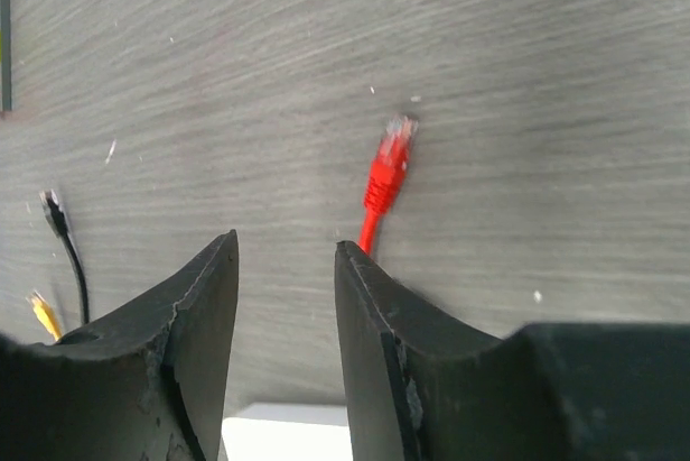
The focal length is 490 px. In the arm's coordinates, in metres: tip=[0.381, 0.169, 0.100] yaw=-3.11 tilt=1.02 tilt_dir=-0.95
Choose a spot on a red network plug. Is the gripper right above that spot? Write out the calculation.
Red network plug: at (387, 164)
Going straight down, the gripper lands at: (412, 219)
Gap right in the picture ≈ -0.009 m
Gap up in the picture ≈ 0.024 m
Picture right, in the arm's axes = (cos(yaw), sin(yaw)) = (cos(-3.11), sin(-3.11)) = (-1.000, -0.032)
Picture up, in the arm's axes = (-sin(yaw), cos(yaw)) = (0.032, -1.000)
Move = gap right × picture right + gap up × picture up = -0.009 × (-1.000, -0.032) + 0.024 × (0.032, -1.000) = (0.010, -0.024) m
New position = tip + move = (0.381, 0.169) + (0.010, -0.024) = (0.391, 0.145) m
Distance to move = √(0.010² + (-0.024)²) = 0.026 m
Lined up (within 0.02 m)? 0.026 ≥ 0.02, so no
